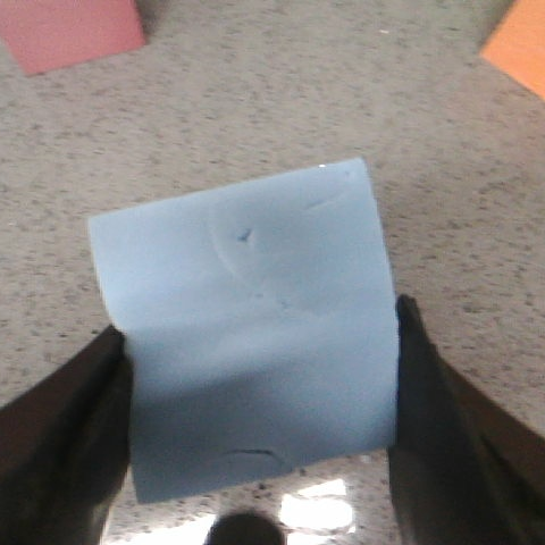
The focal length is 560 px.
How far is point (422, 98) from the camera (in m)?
0.28
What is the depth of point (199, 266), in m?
0.11
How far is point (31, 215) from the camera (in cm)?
25.9
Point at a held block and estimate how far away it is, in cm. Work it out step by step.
Position in the image: (251, 330)
Edges: (222, 187), (283, 474)
Apparent size = sqrt((283 - 222)**2 + (474 - 187)**2) = 293 px
Physical size ~ 5.9 cm
Distance = focal length * physical size / apparent size = 560 * 5.9 / 293 = 11.3 cm
